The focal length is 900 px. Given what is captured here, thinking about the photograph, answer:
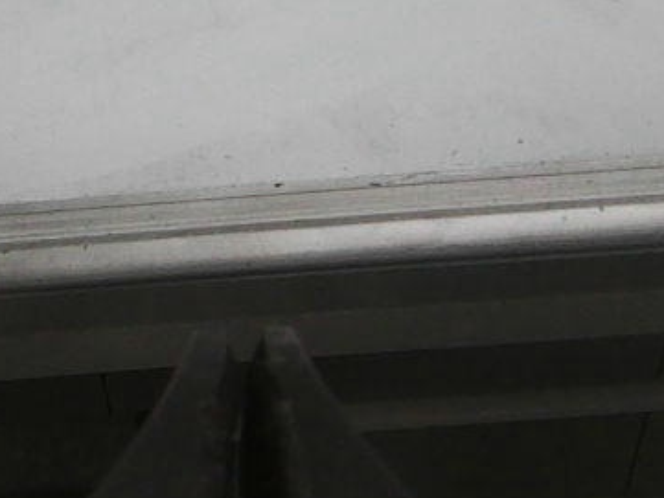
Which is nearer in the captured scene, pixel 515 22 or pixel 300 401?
pixel 300 401

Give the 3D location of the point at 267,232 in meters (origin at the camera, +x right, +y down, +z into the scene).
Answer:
(-0.015, -0.004, 0.206)

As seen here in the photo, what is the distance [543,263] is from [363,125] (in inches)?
1.96

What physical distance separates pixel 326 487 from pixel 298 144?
0.441 ft

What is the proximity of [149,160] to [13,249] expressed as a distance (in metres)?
0.036

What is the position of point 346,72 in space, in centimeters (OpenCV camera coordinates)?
(0.4, -4.1, 20.8)

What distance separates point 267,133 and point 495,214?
55 mm

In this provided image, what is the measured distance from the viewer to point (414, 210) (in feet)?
0.687

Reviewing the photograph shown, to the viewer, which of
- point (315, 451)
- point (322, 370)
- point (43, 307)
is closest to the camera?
point (315, 451)

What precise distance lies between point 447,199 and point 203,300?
0.197 ft

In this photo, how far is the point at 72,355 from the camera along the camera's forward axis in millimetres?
202

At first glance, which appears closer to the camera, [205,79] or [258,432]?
[258,432]

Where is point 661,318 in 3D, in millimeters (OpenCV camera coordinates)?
(74, 15, 220)

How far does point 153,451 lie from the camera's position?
8.4 cm

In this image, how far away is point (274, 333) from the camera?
0.372 feet

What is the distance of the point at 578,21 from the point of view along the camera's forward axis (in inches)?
8.34

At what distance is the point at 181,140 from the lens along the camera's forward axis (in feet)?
0.672

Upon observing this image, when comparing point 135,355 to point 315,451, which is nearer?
point 315,451

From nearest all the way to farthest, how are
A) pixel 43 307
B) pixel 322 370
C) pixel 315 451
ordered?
pixel 315 451 < pixel 43 307 < pixel 322 370

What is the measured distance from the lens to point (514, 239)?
20.9cm

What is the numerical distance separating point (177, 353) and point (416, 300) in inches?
2.15

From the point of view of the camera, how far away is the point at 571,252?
0.692 feet

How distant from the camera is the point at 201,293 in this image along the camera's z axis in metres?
0.202
